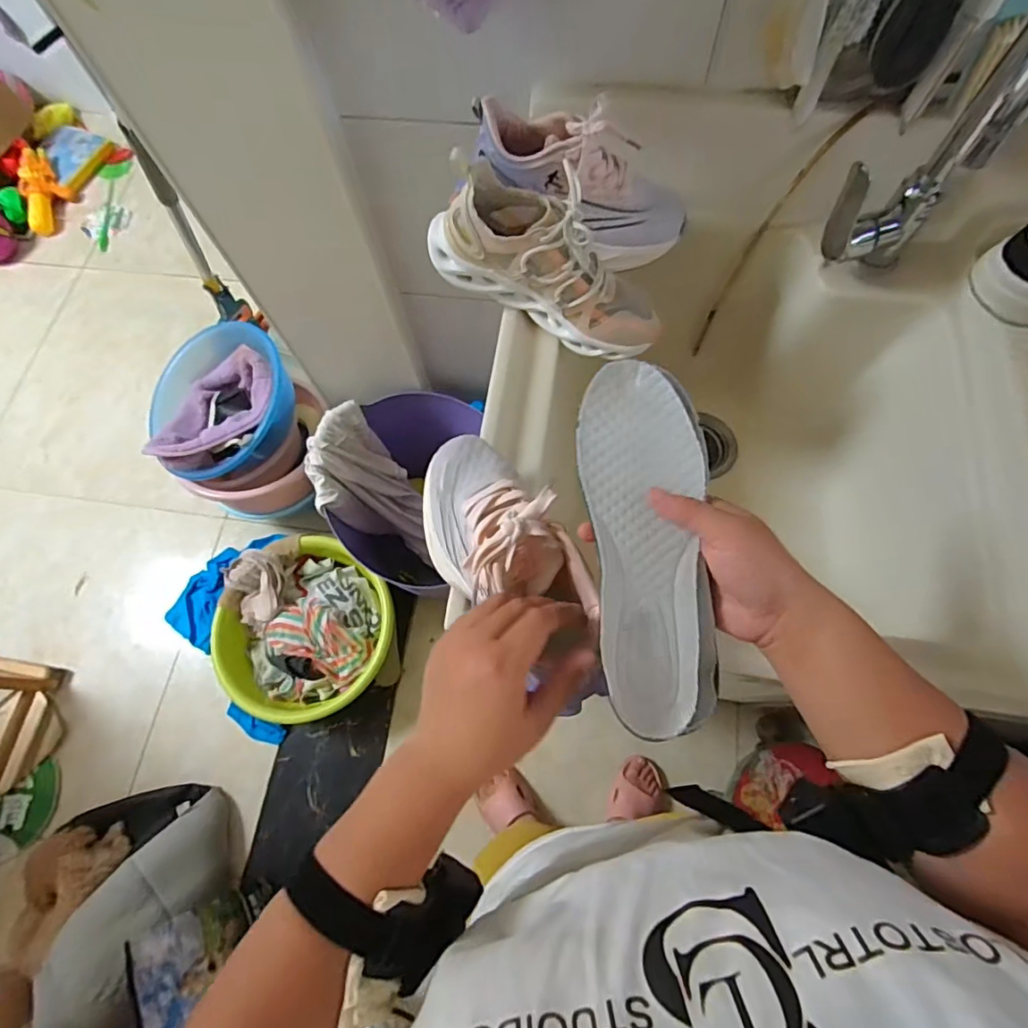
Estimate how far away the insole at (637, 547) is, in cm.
33.5
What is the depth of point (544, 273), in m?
0.504
